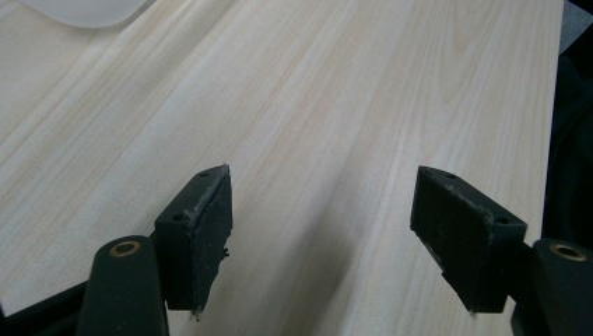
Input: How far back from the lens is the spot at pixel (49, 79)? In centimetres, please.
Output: Maybe 12.3 centimetres.
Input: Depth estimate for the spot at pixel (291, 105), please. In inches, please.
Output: Roughly 5.7 inches.
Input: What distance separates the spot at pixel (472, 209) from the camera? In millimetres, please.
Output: Looks like 73 millimetres.
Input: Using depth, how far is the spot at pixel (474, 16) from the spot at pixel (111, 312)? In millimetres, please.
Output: Around 245 millimetres.
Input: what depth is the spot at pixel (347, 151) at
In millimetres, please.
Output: Roughly 144 millimetres.
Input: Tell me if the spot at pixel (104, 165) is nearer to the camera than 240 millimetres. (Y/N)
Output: Y
